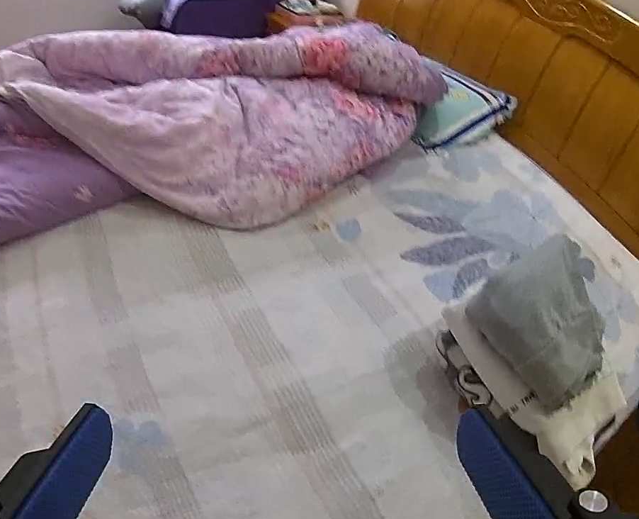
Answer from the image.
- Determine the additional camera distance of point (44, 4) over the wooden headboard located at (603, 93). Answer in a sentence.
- Measured from the camera, point (44, 4) sits behind the wooden headboard located at (603, 93) by 107.3 cm.
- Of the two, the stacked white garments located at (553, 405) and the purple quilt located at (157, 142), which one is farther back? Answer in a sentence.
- Of the two, the stacked white garments located at (553, 405) and the purple quilt located at (157, 142), the farther is the purple quilt.
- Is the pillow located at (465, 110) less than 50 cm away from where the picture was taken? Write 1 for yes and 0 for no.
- 0
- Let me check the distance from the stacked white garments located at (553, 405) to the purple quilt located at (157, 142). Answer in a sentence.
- The 3D distance between the stacked white garments located at (553, 405) and the purple quilt located at (157, 142) comes to 82.8 cm.
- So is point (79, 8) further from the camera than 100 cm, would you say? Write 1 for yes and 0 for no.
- 1
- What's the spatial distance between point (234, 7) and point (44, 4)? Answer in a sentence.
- Point (44, 4) lies at a distance from point (234, 7) of about 143.6 cm.
